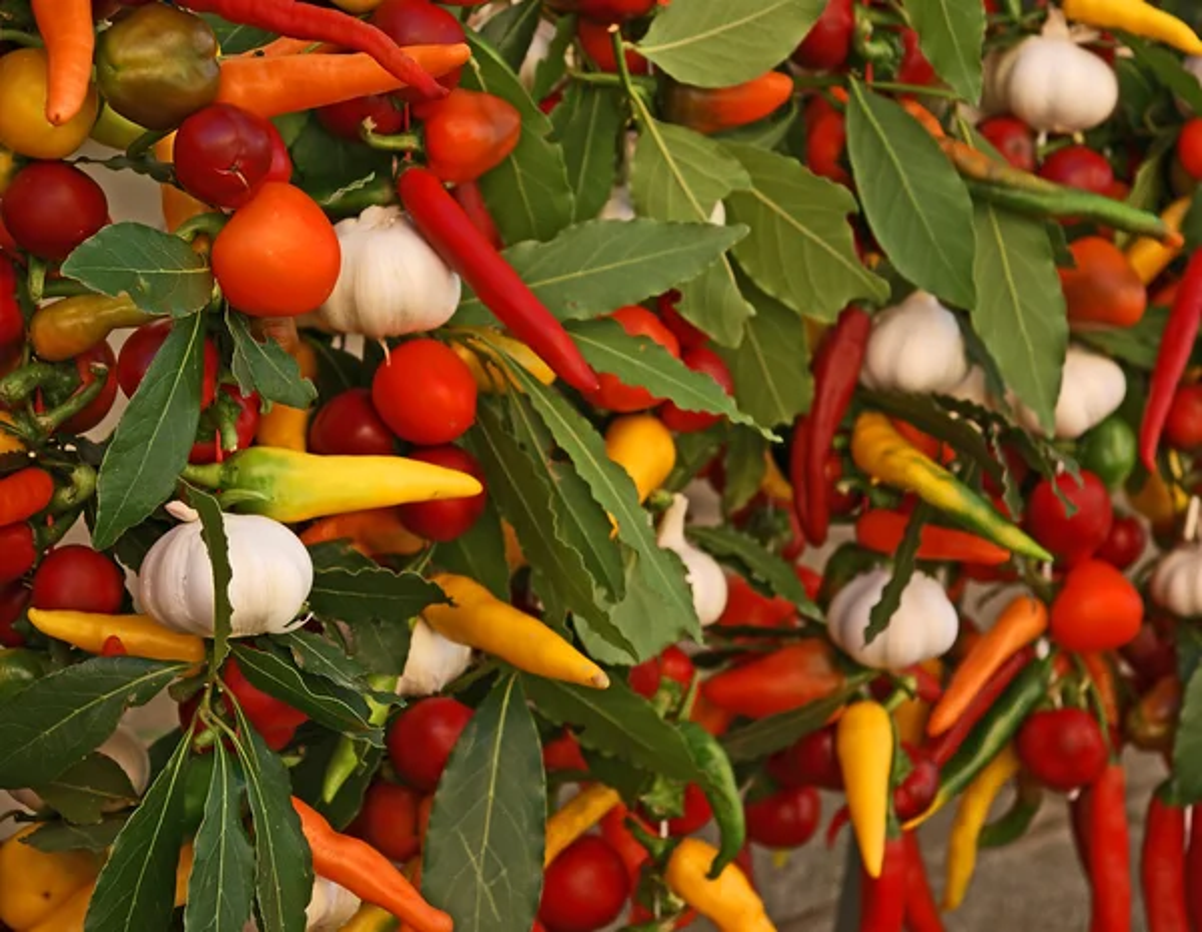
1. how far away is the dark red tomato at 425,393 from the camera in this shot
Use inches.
30 in
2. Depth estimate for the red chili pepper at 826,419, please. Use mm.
906 mm
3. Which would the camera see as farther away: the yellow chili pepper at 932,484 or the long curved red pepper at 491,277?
The yellow chili pepper
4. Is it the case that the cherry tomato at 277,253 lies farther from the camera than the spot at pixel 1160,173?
No
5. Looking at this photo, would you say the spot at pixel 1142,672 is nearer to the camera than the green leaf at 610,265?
No
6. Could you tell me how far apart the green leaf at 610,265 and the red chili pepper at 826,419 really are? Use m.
0.16 m
